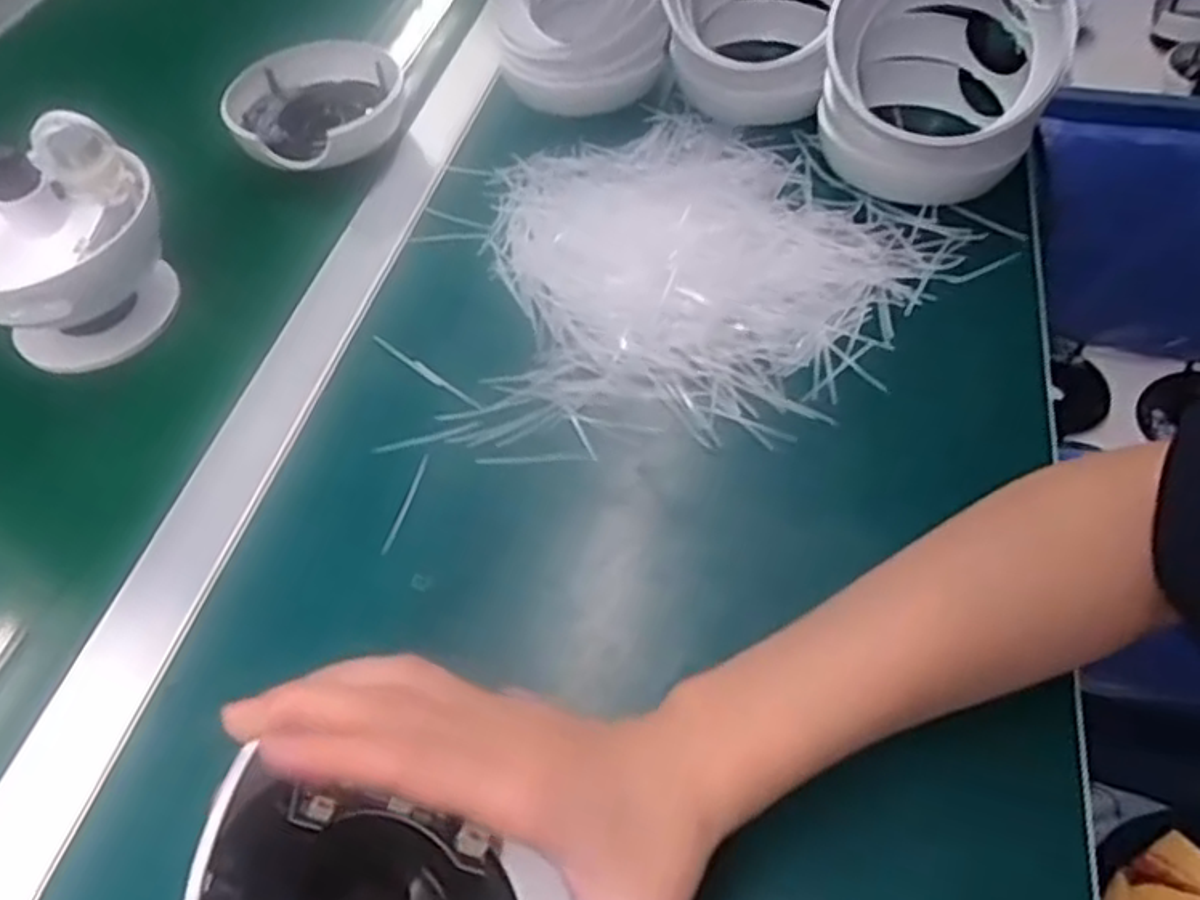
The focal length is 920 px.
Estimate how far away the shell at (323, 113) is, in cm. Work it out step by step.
Edge pixels: (219, 106), (403, 106)
Real size ≈ 12.3 cm
Size in the image = 403 - 219 = 184 px
Distance from the camera = focal length · real size / size in the image = 920 · 12.3 / 184 = 61.5 cm
